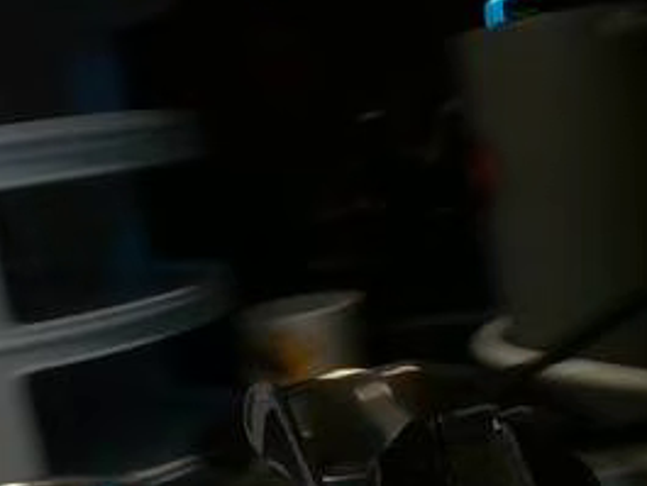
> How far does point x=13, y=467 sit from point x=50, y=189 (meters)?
0.158 m.
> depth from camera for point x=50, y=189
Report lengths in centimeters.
57.4 cm.
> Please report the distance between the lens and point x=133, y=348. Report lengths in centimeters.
59.6 cm.
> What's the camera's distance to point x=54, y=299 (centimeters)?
57.3 cm.
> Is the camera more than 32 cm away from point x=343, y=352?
Yes.
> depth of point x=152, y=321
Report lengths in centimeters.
59.4 cm.
